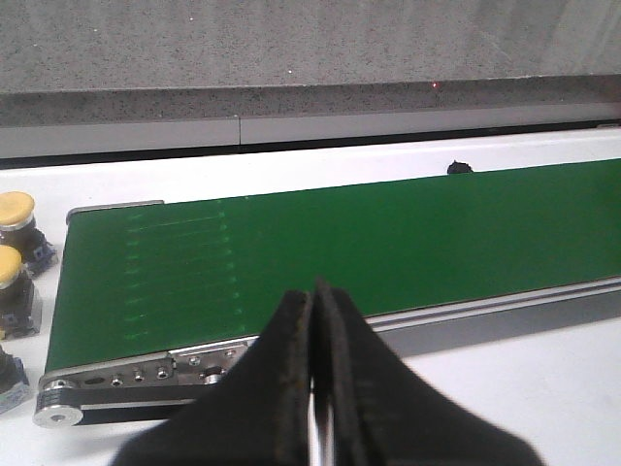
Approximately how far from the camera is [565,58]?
653 millimetres

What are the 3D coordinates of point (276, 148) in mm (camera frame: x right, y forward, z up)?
(-46, 614, 82)

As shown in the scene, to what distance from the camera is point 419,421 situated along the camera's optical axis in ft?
0.202

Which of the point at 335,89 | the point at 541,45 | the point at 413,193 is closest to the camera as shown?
the point at 413,193

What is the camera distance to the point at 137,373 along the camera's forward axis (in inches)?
12.34

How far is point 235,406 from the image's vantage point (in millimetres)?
65

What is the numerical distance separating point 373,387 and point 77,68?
21.91 inches

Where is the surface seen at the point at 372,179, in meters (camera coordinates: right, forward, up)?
(0.074, 0.581, 0.040)

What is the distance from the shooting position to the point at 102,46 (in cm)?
56.8

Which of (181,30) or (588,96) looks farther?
(588,96)

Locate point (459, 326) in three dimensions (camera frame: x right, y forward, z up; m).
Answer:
(0.134, 0.431, -0.104)

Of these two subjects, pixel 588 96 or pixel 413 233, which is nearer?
pixel 413 233

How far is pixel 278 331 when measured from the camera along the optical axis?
0.305 feet

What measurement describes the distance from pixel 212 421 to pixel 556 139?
2.377 ft

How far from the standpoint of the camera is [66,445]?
0.335 metres

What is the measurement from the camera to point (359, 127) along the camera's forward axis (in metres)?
0.622

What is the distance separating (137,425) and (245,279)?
0.424ft

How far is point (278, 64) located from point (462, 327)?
1.188ft

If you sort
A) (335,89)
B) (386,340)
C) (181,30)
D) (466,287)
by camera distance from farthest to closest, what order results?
(181,30) → (335,89) → (386,340) → (466,287)

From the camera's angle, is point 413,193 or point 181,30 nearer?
point 413,193

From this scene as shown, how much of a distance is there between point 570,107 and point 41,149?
2.284 ft

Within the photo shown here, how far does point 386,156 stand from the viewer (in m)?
0.617

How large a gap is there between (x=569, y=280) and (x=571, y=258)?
1.00 inches
